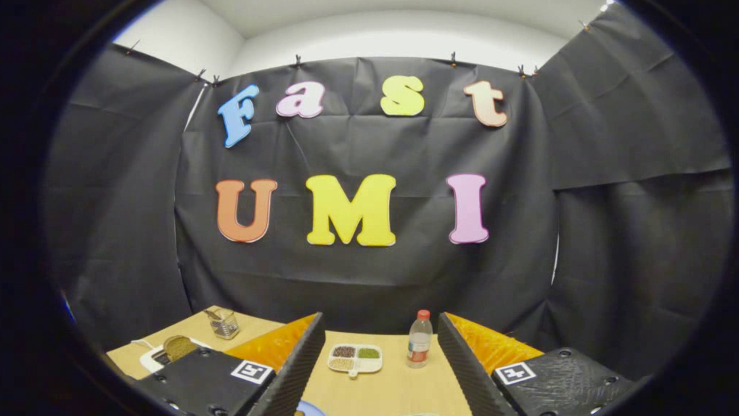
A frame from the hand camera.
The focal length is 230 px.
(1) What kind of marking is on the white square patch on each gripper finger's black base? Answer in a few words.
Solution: A black-and-white square code
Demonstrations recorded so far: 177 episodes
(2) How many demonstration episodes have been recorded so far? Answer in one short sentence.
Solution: So far, 177 episodes have been recorded.
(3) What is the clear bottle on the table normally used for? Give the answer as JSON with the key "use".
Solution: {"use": "holding liquid"}
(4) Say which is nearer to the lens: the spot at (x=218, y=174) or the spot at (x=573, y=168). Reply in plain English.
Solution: Weighing the spot at (x=218, y=174) against the spot at (x=573, y=168) for camera distance, the nearer is the spot at (x=573, y=168).
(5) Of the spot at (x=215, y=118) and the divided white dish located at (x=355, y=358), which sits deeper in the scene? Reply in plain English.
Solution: When the spot at (x=215, y=118) and the divided white dish located at (x=355, y=358) are compared by camera distance, the farther is the spot at (x=215, y=118).
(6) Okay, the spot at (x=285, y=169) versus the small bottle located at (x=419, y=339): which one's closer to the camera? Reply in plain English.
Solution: Of the spot at (x=285, y=169) and the small bottle located at (x=419, y=339), the one in front from the camera's view is the small bottle located at (x=419, y=339).
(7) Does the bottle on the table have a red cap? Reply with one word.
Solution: Yes
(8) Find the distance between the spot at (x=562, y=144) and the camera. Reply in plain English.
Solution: The depth at the spot at (x=562, y=144) is 69.8 centimetres.
